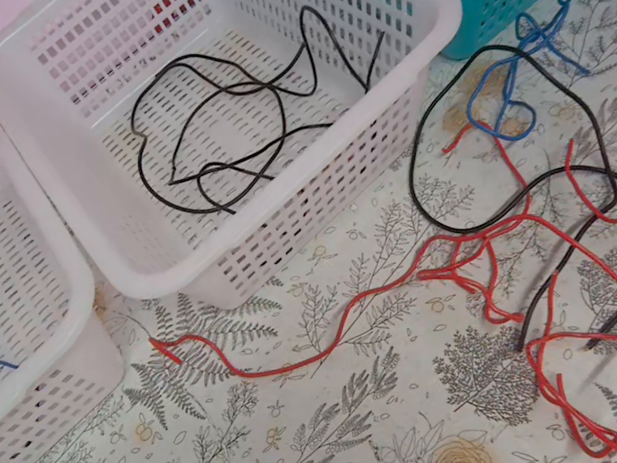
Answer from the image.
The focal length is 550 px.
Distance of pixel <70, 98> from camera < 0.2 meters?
No.
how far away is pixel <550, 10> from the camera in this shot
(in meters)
0.450
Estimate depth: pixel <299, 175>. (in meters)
0.300
